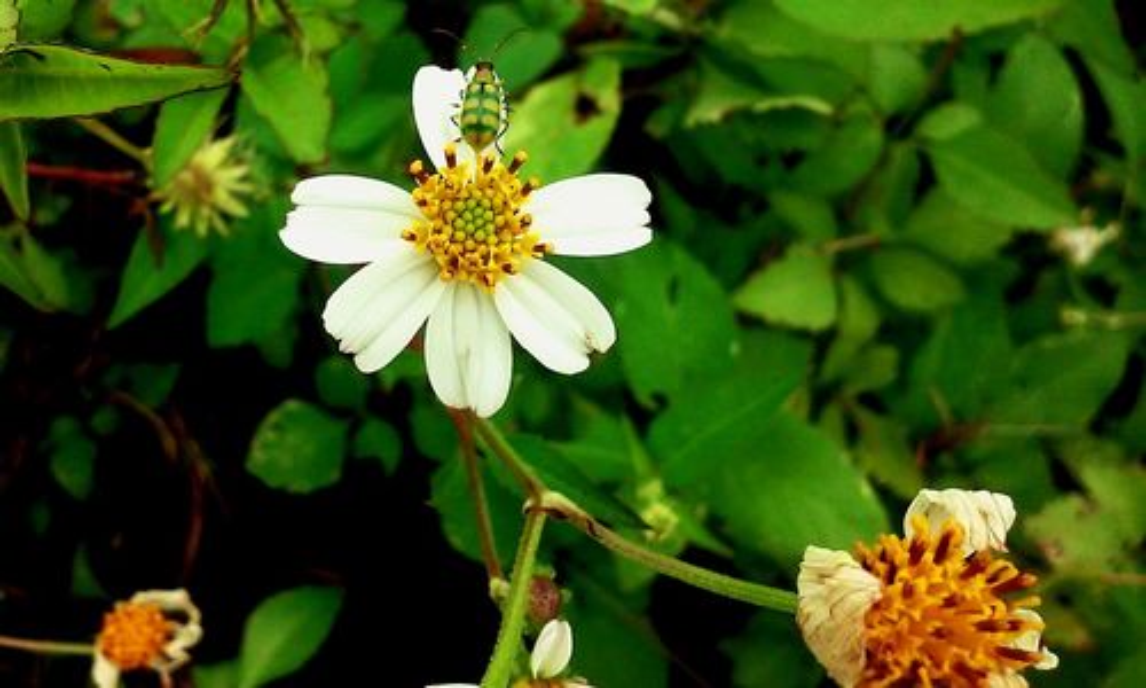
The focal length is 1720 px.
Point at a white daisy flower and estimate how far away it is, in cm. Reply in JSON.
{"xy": [464, 255], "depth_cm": 14.9}
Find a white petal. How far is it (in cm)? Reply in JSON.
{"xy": [347, 219], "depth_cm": 14.4}
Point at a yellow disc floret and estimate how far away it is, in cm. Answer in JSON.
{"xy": [475, 219], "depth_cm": 15.1}
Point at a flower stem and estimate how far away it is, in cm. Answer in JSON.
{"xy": [670, 563], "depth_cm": 14.3}
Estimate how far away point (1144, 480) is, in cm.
19.9
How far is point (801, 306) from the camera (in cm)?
19.9
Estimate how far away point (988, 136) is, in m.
0.20
